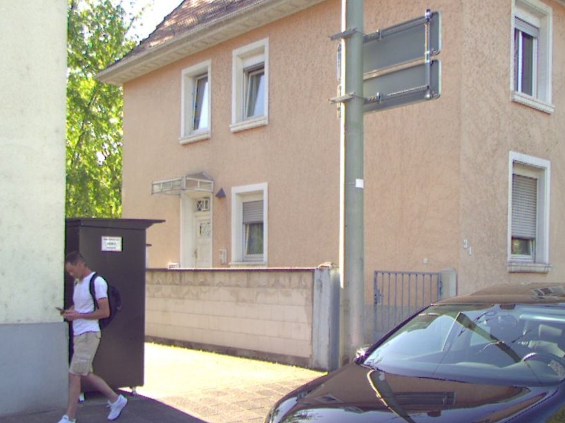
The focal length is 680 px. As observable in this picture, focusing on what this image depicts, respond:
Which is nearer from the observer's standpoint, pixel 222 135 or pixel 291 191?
pixel 291 191

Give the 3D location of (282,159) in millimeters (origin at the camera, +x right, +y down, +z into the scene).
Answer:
(-32, -1128, 15784)

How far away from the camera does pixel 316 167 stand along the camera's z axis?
15.0 m

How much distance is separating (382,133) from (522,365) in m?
9.09

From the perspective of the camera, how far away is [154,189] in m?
17.9

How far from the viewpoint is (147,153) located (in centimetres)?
1992

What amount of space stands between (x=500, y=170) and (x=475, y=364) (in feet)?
28.6

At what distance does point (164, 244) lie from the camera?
1911cm

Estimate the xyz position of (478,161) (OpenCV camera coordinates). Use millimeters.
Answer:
(3563, -856, 12870)

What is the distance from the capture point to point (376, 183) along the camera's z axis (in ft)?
45.3

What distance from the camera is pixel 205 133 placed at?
17848 mm

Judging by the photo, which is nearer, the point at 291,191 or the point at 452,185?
the point at 452,185

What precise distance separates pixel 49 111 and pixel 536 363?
5.20 m

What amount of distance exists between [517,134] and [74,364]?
10.5 meters

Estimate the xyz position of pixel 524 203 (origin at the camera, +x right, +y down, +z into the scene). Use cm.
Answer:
(492, -13, 1440)

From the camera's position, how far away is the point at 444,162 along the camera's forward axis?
12741mm

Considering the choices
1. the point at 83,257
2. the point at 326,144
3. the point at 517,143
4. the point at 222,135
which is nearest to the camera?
the point at 83,257

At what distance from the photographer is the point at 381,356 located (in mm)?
4768

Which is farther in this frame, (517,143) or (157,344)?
(517,143)

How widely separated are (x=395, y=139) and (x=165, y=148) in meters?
7.90

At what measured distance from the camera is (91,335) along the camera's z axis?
20.5ft

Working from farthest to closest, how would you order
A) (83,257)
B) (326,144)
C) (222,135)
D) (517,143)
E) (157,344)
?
1. (222,135)
2. (326,144)
3. (517,143)
4. (157,344)
5. (83,257)

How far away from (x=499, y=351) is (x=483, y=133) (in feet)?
27.2
